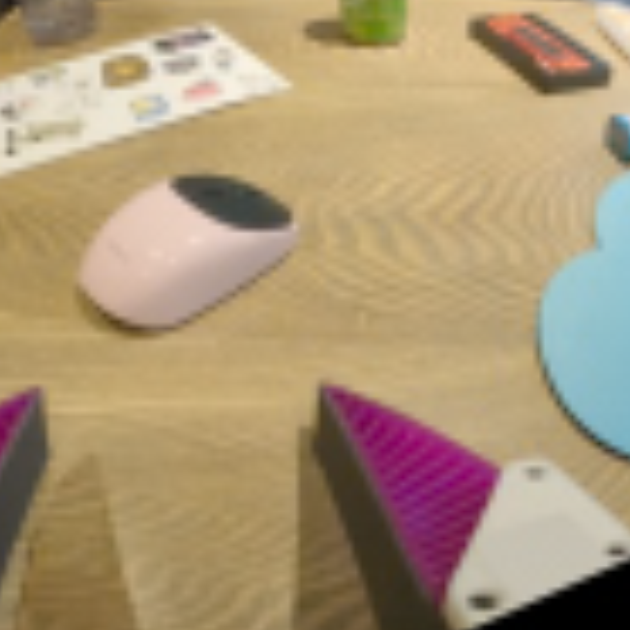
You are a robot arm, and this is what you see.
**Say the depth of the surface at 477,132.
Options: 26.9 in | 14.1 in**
14.1 in

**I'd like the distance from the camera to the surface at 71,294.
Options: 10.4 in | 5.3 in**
10.4 in

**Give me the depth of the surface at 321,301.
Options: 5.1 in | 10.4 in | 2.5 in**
10.4 in

